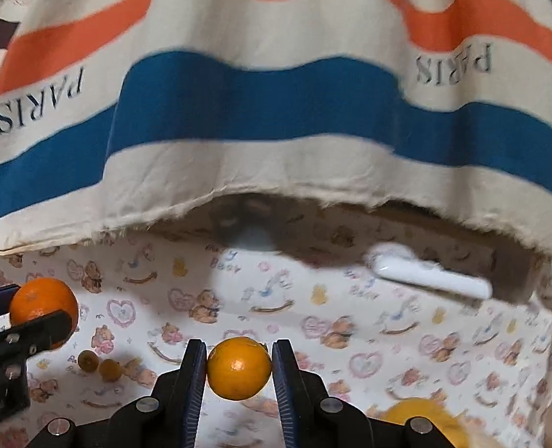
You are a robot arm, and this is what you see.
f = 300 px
Question: Depth order question: does the spot at <120, 168> come after the spot at <21, 144> going away from the camera? Answer yes or no.
Answer: No

Question: how far is the spot at <248, 345> from the spot at <132, 336> in real life
Answer: Roughly 22.4 cm

Question: distance from camera to the spot at <132, 336>?
Answer: Roughly 27.5 cm

Question: When you look at this photo, can you tell me which of the two, the spot at <111, 164> or the spot at <110, 256>, is positioned farther away from the camera that took it?
Answer: The spot at <110, 256>

Question: Which one's further back, the spot at <128, 289> or the spot at <248, 345>?
Answer: The spot at <128, 289>

